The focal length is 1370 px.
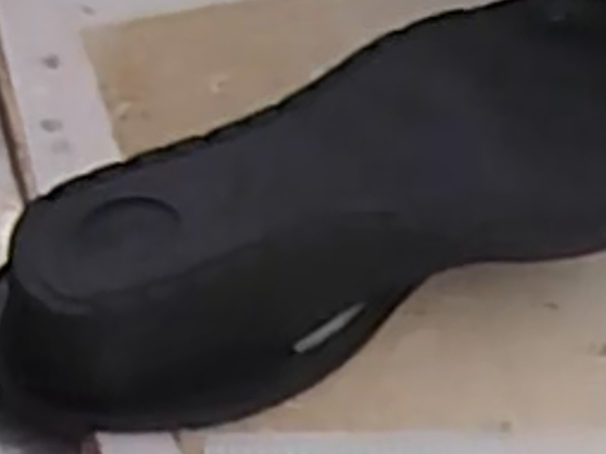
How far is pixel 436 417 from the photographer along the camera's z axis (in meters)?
0.494

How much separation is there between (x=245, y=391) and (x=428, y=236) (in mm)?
89

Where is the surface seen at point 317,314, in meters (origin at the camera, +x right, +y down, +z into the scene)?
(0.005, 0.031, 0.476)

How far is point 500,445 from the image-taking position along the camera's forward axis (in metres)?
0.491

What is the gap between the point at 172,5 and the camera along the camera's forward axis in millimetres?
602

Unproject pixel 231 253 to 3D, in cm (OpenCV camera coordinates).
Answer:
(-2.3, 0.8, 43.6)

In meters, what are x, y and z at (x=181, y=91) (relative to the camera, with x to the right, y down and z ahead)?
(-0.050, -0.056, 0.565)

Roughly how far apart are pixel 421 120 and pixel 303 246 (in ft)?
0.213

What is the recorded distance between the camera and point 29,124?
0.551m

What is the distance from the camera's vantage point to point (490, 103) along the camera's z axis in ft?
1.568

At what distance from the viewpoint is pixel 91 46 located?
578mm

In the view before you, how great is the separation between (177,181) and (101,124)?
0.398 ft

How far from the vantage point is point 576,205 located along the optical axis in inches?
18.04

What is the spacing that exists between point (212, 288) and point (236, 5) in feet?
0.640

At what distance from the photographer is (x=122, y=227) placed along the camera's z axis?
1.434 ft

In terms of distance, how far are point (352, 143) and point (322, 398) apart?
0.094 metres

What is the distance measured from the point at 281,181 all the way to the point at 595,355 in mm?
144

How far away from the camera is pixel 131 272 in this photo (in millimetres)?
427
